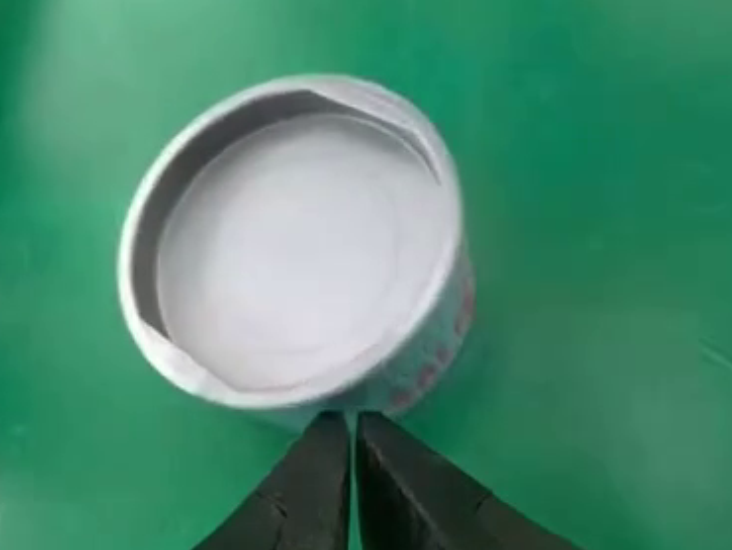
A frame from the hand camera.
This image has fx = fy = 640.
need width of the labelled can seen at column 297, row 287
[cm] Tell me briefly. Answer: Somewhere near 5.6 centimetres.
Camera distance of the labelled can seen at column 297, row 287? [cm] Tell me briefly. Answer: Depth: 10.1 centimetres.
